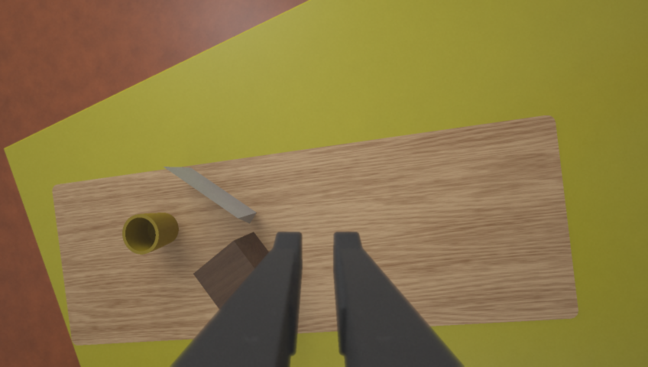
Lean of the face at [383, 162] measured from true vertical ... 90 degrees
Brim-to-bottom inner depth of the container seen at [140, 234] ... 35 millimetres
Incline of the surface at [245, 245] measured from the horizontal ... 90 degrees
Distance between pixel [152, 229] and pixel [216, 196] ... 106 millimetres
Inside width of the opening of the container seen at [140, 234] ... 37 millimetres
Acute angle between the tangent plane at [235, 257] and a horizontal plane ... 0 degrees
